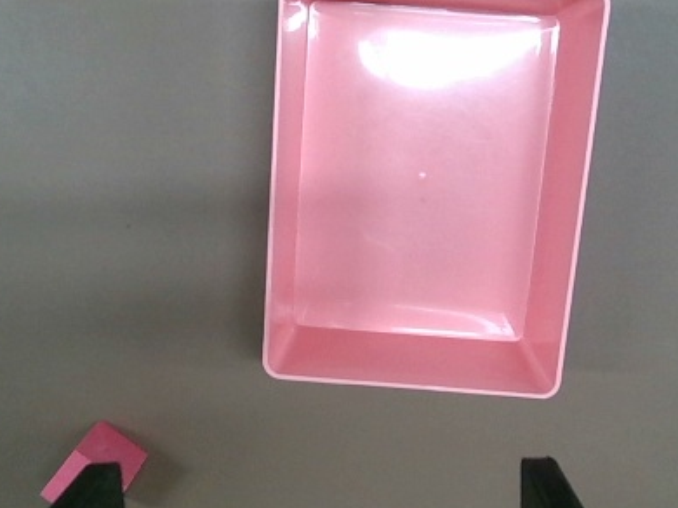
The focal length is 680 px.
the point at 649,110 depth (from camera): 0.579 m
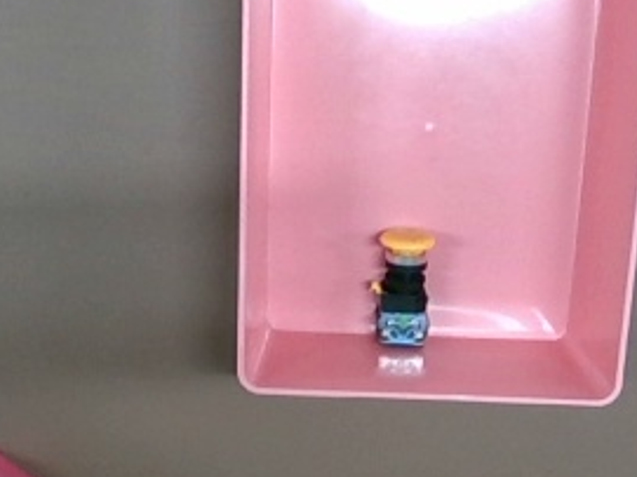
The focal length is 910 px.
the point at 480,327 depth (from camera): 0.667 m
